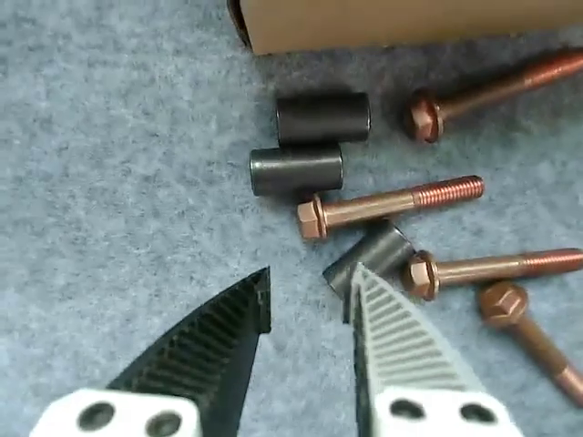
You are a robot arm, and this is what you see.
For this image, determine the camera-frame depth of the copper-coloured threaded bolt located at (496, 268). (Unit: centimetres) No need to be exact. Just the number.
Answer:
16
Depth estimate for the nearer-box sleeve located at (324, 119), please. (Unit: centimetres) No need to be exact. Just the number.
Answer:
14
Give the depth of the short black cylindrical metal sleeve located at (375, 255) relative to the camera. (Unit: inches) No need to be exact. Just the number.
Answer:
6
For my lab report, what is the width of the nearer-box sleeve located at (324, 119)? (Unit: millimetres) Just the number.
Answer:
17
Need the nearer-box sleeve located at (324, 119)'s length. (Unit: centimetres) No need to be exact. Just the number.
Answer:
3
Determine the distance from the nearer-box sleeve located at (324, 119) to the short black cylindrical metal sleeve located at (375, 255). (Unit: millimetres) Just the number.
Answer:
52
